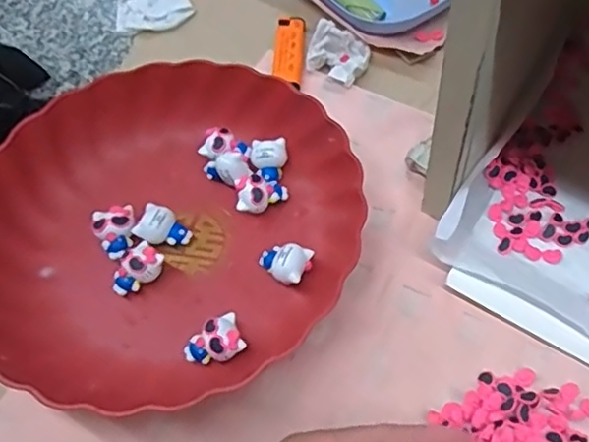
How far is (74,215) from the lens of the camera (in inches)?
17.77

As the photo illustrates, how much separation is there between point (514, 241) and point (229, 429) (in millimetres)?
215

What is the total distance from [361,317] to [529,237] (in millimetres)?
125

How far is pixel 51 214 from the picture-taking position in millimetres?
443

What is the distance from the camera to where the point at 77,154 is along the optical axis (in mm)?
452

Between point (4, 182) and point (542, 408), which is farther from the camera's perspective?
point (4, 182)

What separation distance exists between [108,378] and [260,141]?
0.611ft

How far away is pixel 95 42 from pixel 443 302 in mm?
378

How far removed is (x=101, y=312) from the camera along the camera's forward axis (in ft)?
1.33

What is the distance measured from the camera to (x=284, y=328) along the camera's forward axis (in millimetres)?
380

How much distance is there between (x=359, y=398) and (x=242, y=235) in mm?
136

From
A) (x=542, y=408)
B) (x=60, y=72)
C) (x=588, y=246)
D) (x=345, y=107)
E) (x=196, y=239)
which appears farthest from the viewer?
(x=60, y=72)

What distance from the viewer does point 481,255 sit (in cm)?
37.3

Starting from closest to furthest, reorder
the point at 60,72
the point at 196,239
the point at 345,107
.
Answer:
1. the point at 196,239
2. the point at 345,107
3. the point at 60,72

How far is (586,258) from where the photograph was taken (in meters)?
0.37

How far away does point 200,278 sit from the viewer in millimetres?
409

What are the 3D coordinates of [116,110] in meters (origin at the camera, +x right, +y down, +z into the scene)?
(-0.127, -0.081, 0.452)

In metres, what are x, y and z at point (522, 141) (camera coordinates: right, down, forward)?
(0.167, -0.059, 0.411)

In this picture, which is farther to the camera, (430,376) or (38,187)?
(38,187)

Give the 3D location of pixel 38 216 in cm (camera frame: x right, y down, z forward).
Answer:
(-17.3, -0.4, 43.9)

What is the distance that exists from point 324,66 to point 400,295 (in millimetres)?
215

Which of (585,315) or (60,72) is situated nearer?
(585,315)

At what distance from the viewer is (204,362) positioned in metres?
0.37
